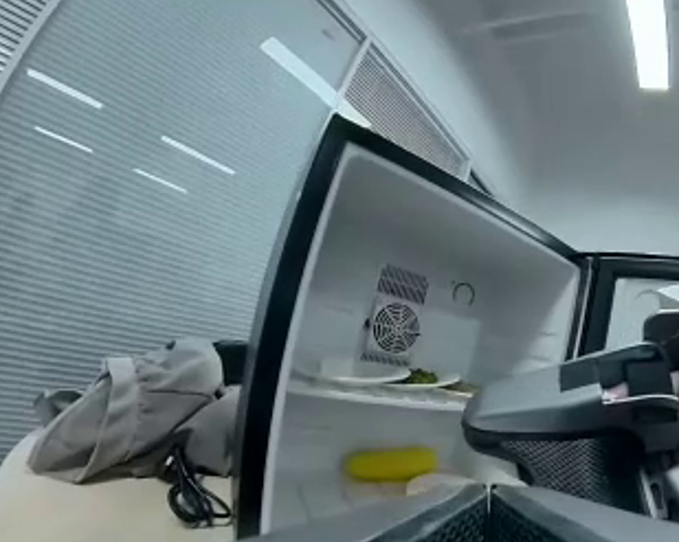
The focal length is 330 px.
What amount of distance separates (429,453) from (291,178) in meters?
1.22

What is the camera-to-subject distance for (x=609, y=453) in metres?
0.11

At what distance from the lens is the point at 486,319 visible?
55.7cm

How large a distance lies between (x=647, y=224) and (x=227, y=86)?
111.32 inches

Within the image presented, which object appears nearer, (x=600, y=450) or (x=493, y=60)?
(x=600, y=450)

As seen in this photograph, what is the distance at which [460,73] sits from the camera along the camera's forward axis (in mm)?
2080

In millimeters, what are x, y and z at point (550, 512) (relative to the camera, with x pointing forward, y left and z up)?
(60, -50, -64)

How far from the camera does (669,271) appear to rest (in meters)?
0.28

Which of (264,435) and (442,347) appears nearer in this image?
(264,435)

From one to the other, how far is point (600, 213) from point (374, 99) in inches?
80.79

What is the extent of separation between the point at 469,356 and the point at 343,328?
24.2 centimetres

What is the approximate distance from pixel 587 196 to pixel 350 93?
217.5 centimetres

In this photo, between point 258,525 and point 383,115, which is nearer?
point 258,525

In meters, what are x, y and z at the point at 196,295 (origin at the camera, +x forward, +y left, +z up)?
(1.270, 0.518, -0.077)

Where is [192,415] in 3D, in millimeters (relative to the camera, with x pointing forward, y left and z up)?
(540, 253, -223)

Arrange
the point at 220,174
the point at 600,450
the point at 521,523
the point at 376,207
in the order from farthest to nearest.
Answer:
the point at 220,174, the point at 376,207, the point at 600,450, the point at 521,523

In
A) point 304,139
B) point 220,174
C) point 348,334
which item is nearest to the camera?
point 348,334

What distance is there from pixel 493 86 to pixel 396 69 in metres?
1.11

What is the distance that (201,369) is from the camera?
640 millimetres

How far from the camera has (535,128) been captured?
8.988 feet

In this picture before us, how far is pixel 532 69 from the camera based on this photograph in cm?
233.9

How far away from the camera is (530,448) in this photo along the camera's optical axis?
0.14m

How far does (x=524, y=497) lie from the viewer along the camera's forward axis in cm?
7.3
